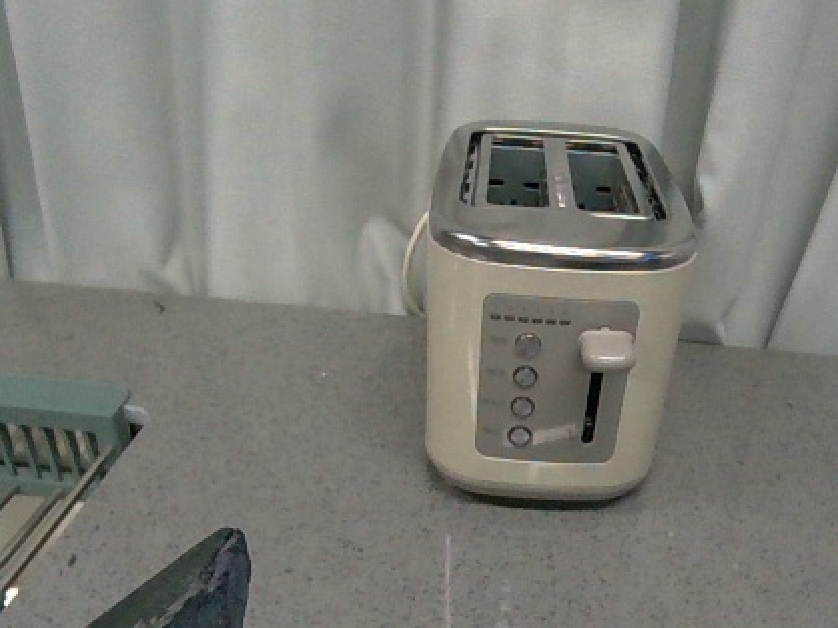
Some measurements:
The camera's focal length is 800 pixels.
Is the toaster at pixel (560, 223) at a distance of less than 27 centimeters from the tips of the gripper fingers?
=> No.
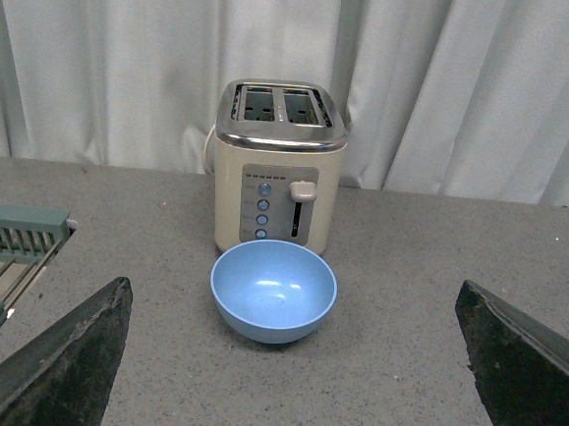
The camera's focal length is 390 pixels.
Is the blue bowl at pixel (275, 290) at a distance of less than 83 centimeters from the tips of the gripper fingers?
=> Yes.
